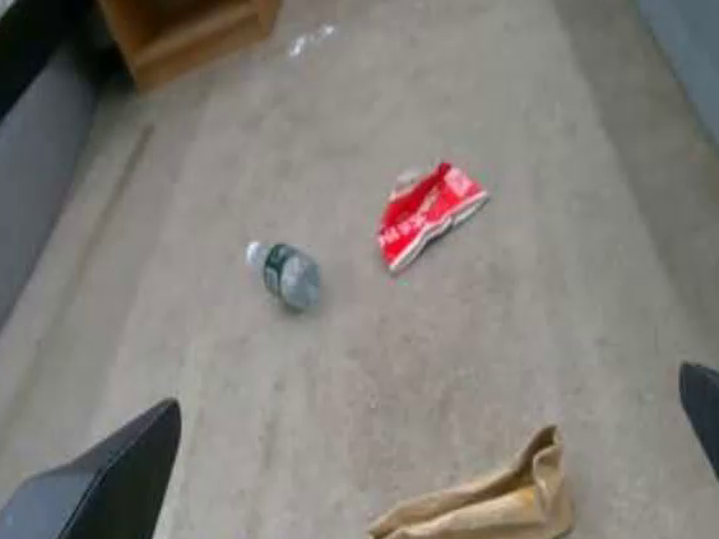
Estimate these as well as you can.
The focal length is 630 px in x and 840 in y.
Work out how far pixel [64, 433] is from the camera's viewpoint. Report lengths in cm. 92.3 cm
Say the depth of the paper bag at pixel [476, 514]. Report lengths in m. 0.535 m
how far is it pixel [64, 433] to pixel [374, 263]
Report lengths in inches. 19.3 in
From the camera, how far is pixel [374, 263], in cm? 90.9 cm
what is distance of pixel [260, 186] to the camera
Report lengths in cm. 118.6 cm
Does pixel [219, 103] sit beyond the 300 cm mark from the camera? Nope
